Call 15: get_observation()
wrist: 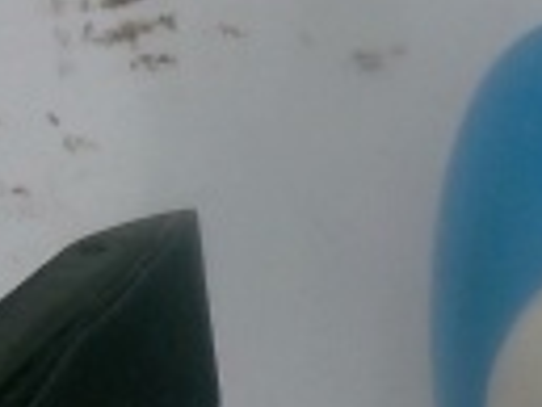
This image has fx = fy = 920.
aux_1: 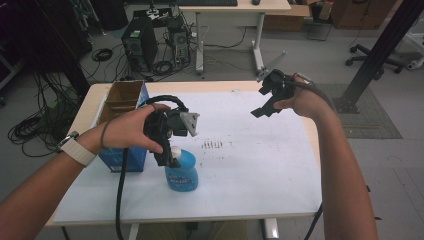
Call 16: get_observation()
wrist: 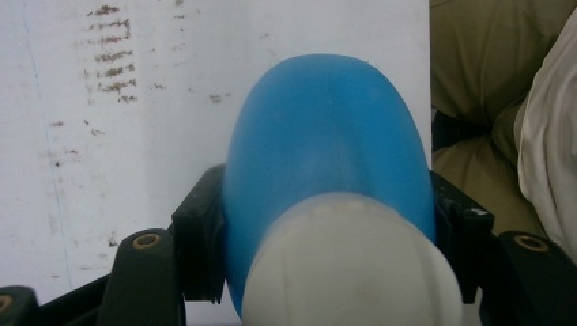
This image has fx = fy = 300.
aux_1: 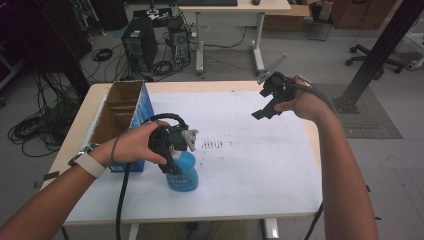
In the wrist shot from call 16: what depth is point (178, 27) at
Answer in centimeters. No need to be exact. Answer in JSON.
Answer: {"result_cm": 22}
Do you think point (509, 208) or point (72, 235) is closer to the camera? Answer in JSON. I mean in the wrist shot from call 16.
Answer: {"result": "point (72, 235)"}
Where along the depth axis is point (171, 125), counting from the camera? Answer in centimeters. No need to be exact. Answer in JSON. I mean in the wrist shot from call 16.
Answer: {"result_cm": 23}
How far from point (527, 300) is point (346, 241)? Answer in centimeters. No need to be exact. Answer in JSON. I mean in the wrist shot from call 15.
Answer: {"result_cm": 19}
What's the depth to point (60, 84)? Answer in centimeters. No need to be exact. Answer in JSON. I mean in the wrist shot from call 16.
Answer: {"result_cm": 22}
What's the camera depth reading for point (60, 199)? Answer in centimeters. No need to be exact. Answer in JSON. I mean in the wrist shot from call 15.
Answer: {"result_cm": 32}
